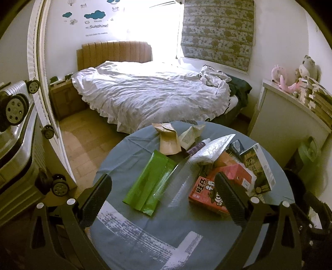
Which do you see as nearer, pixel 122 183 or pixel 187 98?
pixel 122 183

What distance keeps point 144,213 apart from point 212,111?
780 mm

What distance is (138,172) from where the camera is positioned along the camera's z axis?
279mm

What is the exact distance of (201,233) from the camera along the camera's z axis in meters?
0.178

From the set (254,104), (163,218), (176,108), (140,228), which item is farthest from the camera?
(254,104)

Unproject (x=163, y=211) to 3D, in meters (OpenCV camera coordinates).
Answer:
(0.000, 0.137, 0.213)

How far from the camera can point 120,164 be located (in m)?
0.288

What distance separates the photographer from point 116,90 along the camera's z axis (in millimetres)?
1048

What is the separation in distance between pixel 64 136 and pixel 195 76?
5.958 ft

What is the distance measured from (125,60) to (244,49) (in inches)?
81.46

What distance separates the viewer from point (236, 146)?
1.138ft

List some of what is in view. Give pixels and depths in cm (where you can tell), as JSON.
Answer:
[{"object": "tall dark drink carton", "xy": [257, 166], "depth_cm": 23.3}, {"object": "bed", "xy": [145, 91]}, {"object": "brown paper pouch", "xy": [169, 141], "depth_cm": 33.9}, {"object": "round blue-grey table", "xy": [133, 157], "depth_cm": 30.9}, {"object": "red snack box", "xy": [207, 197], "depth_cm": 20.6}, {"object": "flat green pouch", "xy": [148, 182], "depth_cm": 24.7}]

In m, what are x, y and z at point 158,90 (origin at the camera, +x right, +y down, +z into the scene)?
(-0.048, -0.450, 1.142)

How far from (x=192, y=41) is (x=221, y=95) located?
143.8cm

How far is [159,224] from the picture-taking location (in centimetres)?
19.2

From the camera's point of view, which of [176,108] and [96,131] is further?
[96,131]

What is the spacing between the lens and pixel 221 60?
1.534 meters

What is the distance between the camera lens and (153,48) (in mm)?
2294
